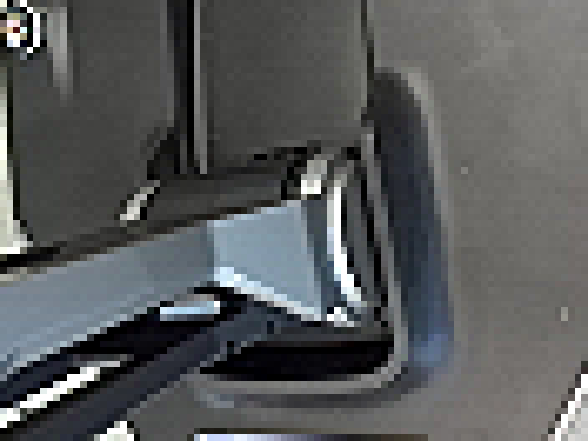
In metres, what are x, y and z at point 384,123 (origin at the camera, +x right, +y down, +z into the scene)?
(0.063, -0.068, 0.414)

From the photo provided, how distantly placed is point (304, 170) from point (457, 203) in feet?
0.357

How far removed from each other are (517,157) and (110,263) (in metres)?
0.264

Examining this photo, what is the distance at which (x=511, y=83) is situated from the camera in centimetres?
38.7

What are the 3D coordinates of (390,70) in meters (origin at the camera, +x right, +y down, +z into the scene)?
(0.070, -0.109, 0.427)

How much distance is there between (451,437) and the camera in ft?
1.345

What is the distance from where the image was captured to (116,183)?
22.90 inches

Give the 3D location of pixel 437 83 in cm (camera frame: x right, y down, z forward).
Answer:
(10.1, -9.6, 41.0)

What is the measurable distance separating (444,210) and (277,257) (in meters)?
0.132

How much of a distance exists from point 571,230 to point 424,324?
0.378ft

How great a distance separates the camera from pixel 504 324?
390mm

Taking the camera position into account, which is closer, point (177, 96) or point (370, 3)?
point (370, 3)

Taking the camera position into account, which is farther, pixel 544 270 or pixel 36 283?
pixel 544 270

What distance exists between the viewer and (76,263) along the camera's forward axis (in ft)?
0.789

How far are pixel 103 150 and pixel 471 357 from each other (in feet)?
1.265

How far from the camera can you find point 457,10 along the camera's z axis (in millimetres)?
403

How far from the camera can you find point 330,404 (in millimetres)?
455

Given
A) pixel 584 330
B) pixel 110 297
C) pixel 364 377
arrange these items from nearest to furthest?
pixel 110 297
pixel 584 330
pixel 364 377

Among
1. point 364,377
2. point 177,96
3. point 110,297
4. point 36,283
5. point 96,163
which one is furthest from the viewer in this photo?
point 96,163

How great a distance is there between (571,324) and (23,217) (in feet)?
1.756

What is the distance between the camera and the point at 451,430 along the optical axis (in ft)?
1.344

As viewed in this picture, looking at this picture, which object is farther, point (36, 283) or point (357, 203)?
point (357, 203)

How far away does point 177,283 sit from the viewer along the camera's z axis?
0.930 ft
